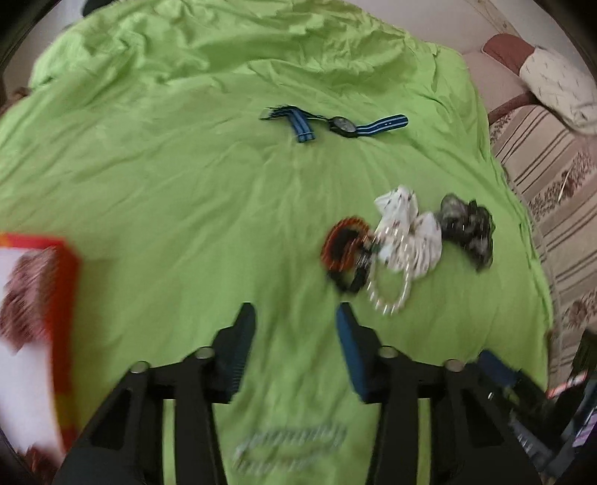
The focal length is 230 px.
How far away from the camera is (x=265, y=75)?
0.891 ft

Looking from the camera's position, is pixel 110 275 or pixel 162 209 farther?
pixel 162 209

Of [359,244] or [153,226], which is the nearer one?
[153,226]

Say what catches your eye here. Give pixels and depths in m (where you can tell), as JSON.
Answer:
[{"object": "white dotted scrunchie", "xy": [407, 231], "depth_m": 0.199}, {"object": "red-edged box", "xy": [56, 317]}, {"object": "blue-strapped watch", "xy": [341, 125], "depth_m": 0.290}, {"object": "striped sofa", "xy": [541, 168]}, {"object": "pearl bracelet", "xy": [388, 295]}, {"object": "green bedsheet", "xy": [187, 187], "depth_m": 0.178}]

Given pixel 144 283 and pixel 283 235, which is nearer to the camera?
pixel 144 283

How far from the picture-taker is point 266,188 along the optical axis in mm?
201

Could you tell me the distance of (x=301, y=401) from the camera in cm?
13.0

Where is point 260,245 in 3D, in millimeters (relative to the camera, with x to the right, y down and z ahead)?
(-28, -3, 173)

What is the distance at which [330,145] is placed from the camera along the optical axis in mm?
264

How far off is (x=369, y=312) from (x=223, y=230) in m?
0.133

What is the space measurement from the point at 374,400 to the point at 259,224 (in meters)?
0.149

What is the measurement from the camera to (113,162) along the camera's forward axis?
0.548ft

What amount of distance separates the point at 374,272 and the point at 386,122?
0.232 metres

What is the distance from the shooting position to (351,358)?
3.37 inches

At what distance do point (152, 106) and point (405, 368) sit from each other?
0.358 meters

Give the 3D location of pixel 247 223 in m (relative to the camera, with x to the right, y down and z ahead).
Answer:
(-0.040, -0.021, 0.179)

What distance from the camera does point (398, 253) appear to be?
200 millimetres

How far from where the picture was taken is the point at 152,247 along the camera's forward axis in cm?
14.7
